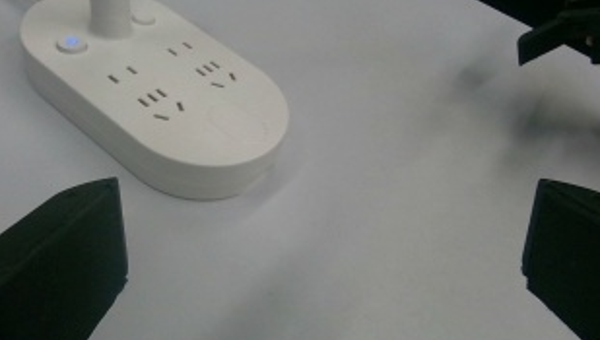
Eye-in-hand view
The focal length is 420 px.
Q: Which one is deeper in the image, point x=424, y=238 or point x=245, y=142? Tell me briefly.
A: Point x=424, y=238.
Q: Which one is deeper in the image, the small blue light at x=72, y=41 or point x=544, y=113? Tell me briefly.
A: Point x=544, y=113.
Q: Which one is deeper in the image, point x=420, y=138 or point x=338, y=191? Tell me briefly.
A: Point x=420, y=138.
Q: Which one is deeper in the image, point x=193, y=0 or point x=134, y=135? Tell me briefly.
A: Point x=193, y=0.
